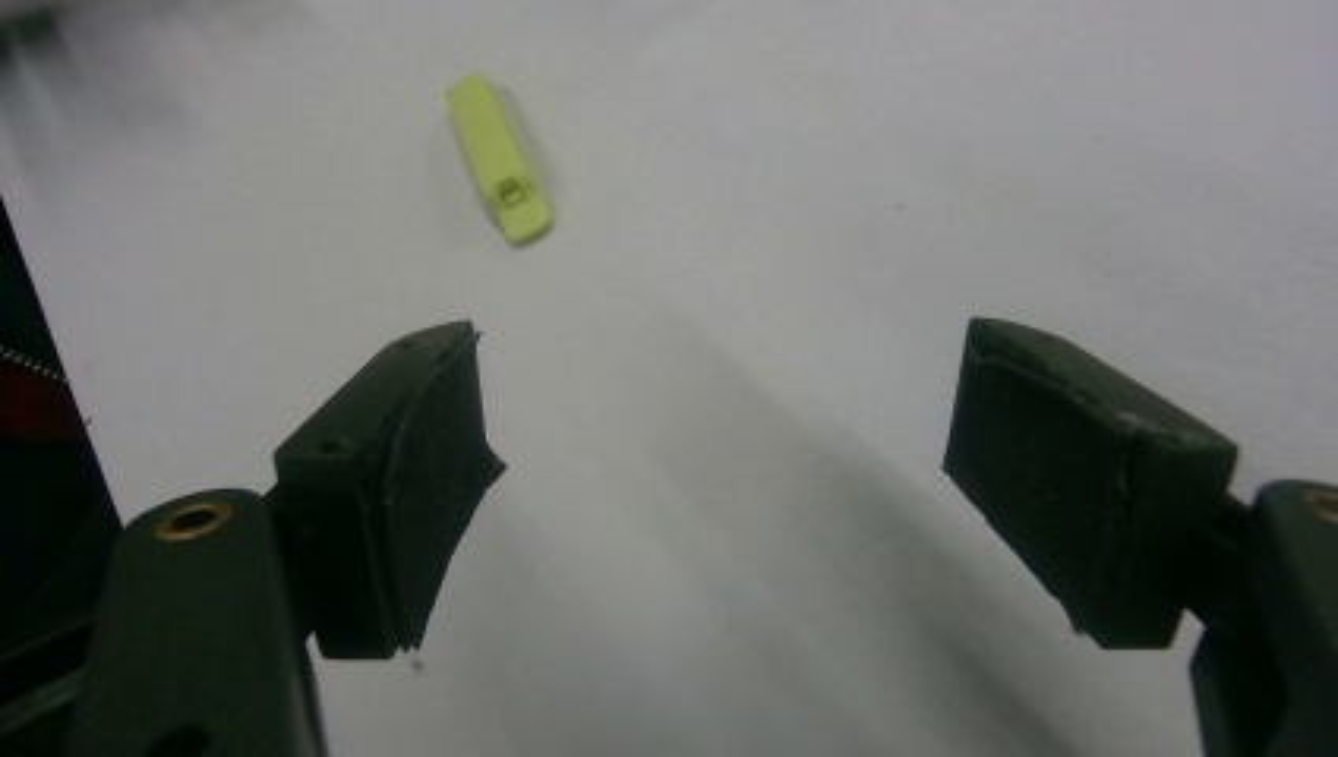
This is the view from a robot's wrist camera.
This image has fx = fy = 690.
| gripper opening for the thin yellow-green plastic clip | 14 millimetres |
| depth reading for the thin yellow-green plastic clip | 179 millimetres |
